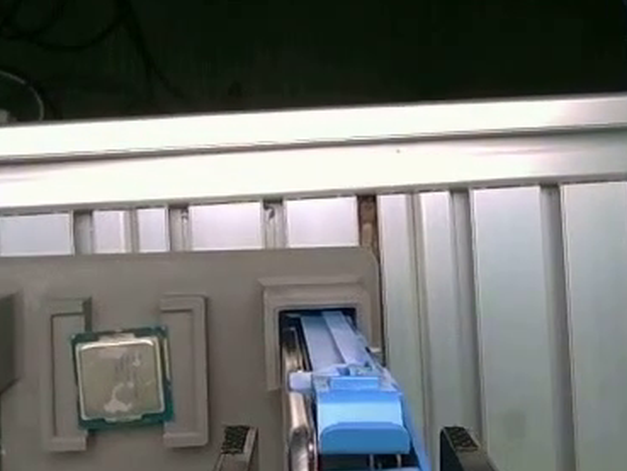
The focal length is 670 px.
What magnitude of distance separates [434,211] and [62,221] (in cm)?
15.7

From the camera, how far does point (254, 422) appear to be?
0.278 metres

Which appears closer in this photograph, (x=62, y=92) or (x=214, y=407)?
(x=214, y=407)

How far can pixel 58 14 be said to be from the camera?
3.544 ft

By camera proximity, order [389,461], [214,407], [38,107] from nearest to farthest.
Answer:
[389,461], [214,407], [38,107]

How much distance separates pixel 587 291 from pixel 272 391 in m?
0.141

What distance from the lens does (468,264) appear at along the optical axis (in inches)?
11.45

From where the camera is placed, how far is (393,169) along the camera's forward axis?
28.6 cm

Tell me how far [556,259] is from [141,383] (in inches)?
7.09

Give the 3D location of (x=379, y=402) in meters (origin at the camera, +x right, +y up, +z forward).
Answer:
(0.013, -0.032, 0.131)

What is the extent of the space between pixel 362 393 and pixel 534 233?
18.2 cm

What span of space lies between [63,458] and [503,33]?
3.393 feet

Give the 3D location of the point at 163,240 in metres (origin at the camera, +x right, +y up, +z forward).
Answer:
(-0.062, -0.002, 0.281)

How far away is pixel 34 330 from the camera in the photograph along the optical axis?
0.882 ft

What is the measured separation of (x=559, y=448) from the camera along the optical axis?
295 mm

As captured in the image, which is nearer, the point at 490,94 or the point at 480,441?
the point at 480,441

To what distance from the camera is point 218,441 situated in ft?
0.906

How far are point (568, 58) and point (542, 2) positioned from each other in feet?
0.343

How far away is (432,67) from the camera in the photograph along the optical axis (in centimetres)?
111.0

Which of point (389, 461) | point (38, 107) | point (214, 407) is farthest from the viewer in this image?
point (38, 107)

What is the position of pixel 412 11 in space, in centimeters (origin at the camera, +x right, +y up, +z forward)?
(16.5, 37.6, 110.3)

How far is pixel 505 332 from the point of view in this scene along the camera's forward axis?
292 millimetres
